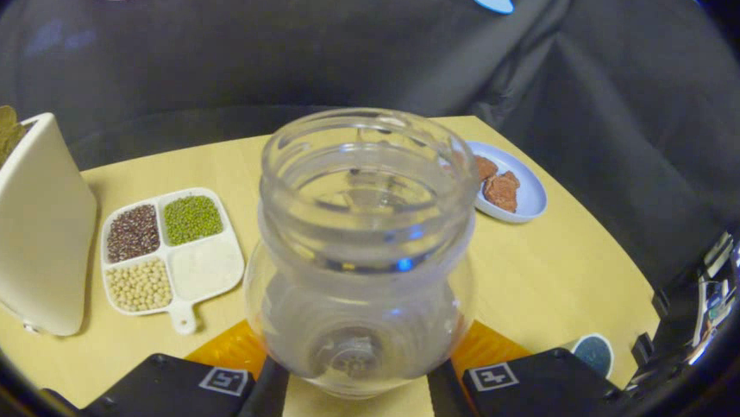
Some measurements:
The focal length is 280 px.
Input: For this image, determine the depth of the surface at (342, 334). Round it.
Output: The surface at (342, 334) has a depth from the camera of 8 cm.
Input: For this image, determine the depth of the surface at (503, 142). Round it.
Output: The surface at (503, 142) has a depth from the camera of 58 cm.
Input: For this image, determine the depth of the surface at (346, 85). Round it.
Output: The surface at (346, 85) has a depth from the camera of 53 cm.
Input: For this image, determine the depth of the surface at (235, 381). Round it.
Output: The surface at (235, 381) has a depth from the camera of 7 cm.
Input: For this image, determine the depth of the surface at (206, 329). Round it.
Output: The surface at (206, 329) has a depth from the camera of 19 cm.
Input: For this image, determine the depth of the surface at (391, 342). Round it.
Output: The surface at (391, 342) has a depth from the camera of 8 cm.
